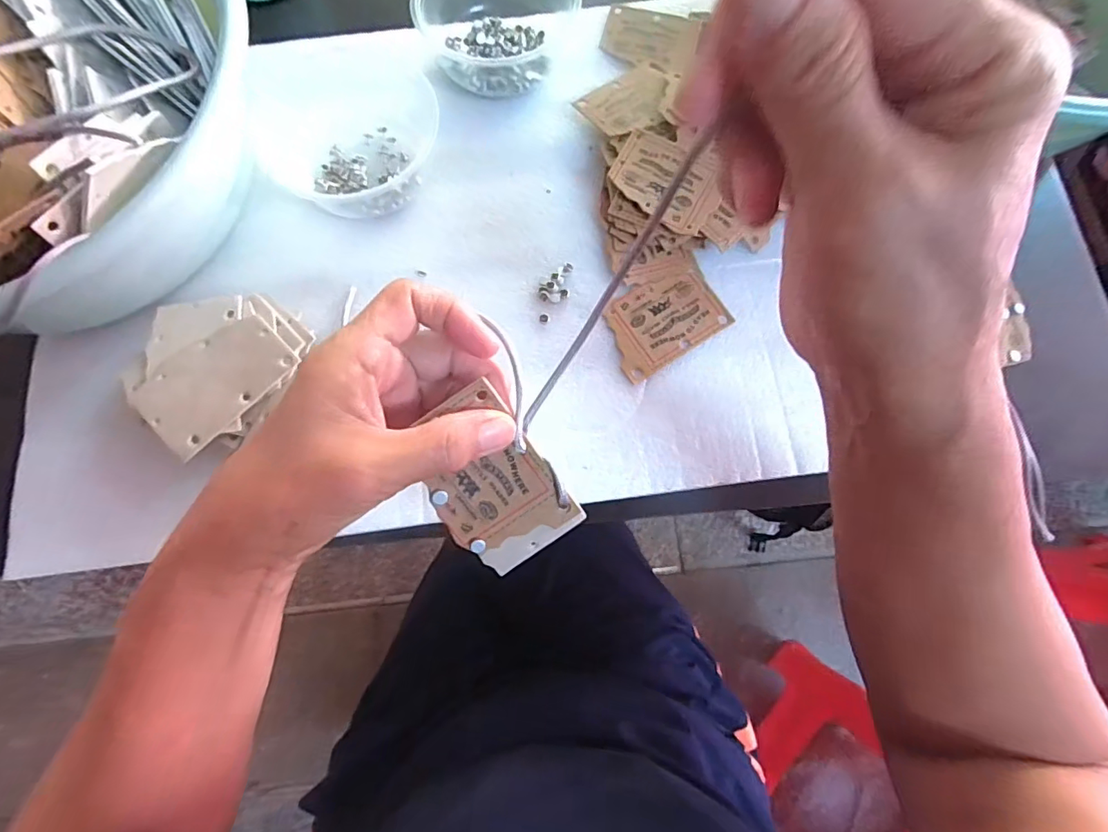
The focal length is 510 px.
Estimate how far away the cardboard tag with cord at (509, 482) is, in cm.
23.5
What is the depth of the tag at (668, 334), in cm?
33.0
